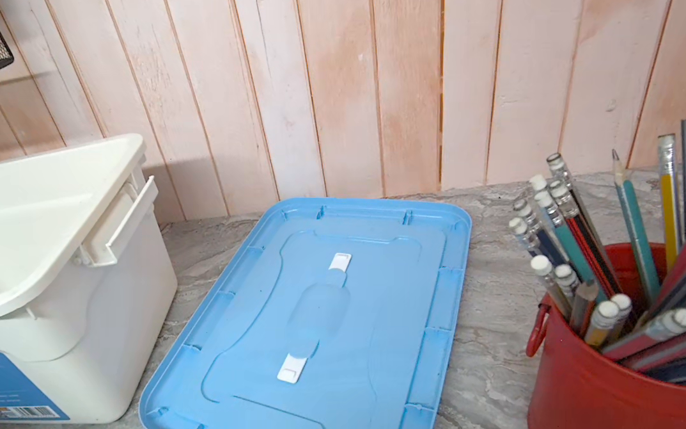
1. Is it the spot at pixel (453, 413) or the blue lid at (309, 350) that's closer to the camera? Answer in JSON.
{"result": "spot at pixel (453, 413)"}
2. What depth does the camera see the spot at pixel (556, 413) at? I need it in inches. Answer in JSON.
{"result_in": 10.8}
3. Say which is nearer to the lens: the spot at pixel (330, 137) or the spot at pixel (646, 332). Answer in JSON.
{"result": "spot at pixel (646, 332)"}
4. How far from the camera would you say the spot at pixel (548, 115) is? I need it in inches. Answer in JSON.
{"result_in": 20.7}
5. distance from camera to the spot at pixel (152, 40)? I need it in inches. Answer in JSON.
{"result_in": 19.3}
